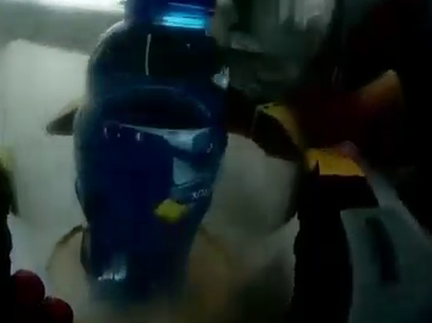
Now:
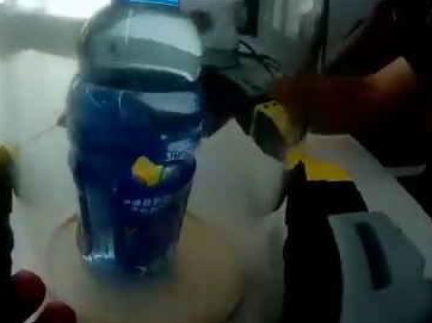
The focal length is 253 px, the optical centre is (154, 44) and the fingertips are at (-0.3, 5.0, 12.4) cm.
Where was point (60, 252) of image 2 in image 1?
[61, 268]
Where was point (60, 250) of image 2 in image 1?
[61, 267]
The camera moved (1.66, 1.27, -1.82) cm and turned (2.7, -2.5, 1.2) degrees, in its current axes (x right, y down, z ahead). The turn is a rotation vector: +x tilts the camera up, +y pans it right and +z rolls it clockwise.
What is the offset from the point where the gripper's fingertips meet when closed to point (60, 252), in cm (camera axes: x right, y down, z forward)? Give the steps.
Same point in image 1: (61, 268)
Lens distortion: too large to triangulate
Depth: about 14.2 cm
Right of the camera: about -7.7 cm
Down from the camera: about 16.9 cm
Offset = (right, down, depth) - fingertips = (-7.7, 16.9, 14.2) - (-0.3, 5.0, 12.4) = (-7.4, 11.9, 1.8) cm
If I closed now, would that point be between the fingertips? no
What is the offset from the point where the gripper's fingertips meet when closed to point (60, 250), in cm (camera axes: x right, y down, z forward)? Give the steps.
Same point in image 1: (61, 267)
Lens distortion: too large to triangulate
Depth: about 14.3 cm
Right of the camera: about -7.7 cm
Down from the camera: about 16.9 cm
Offset = (right, down, depth) - fingertips = (-7.7, 16.9, 14.3) - (-0.3, 5.0, 12.4) = (-7.4, 11.9, 1.9) cm
If I closed now, would that point be between the fingertips? no
